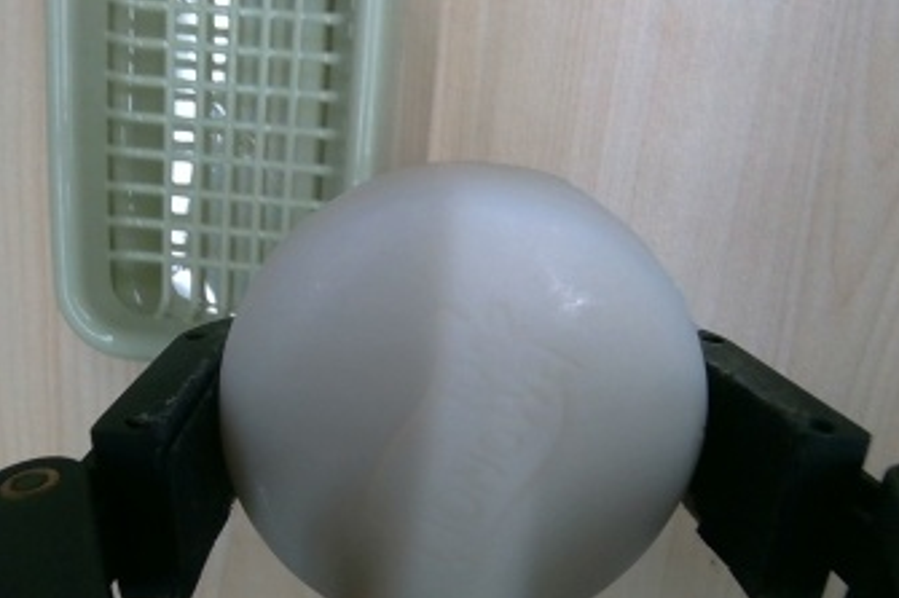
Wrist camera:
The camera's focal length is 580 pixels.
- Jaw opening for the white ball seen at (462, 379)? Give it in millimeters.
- 63 millimeters.
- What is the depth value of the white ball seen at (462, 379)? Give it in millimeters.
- 69 millimeters.
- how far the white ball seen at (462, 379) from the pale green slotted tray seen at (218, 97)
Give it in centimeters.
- 13.0 centimeters.
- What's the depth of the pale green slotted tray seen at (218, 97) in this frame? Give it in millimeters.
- 163 millimeters.
